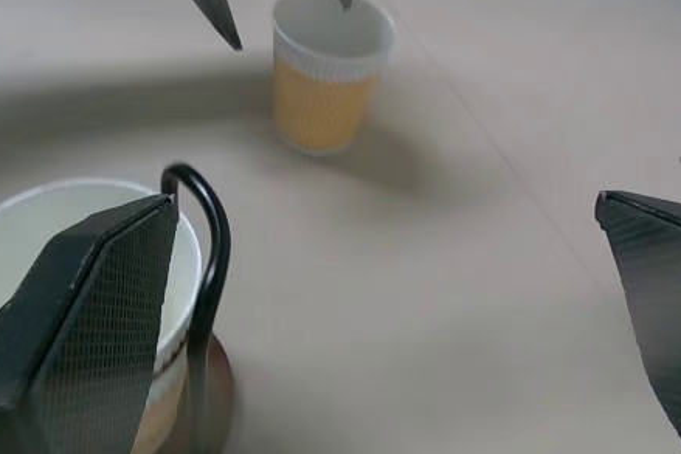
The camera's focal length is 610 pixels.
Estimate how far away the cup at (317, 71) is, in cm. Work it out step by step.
Real size ≈ 6.2 cm
Edges: (275, 71), (380, 71)
Apparent size = 380 - 275 = 105 px
Distance = focal length · real size / apparent size = 610 · 6.2 / 105 = 36.0 cm
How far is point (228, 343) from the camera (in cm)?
30.2
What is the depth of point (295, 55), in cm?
34.4
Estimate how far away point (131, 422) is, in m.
0.08
